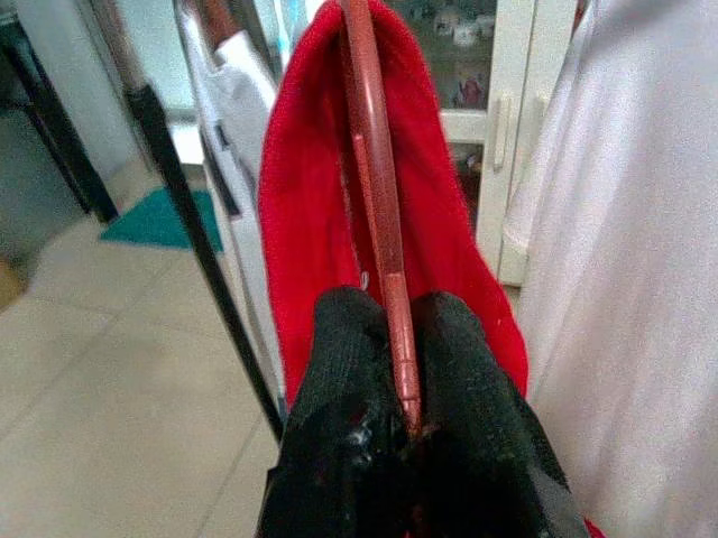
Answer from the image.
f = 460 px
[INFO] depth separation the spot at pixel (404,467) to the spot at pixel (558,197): 28.9 cm
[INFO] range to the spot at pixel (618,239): 32.4 cm
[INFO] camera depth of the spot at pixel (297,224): 13.1 cm
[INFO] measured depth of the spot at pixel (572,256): 35.6 cm
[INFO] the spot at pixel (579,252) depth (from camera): 35.1 cm
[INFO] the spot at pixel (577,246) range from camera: 34.9 cm
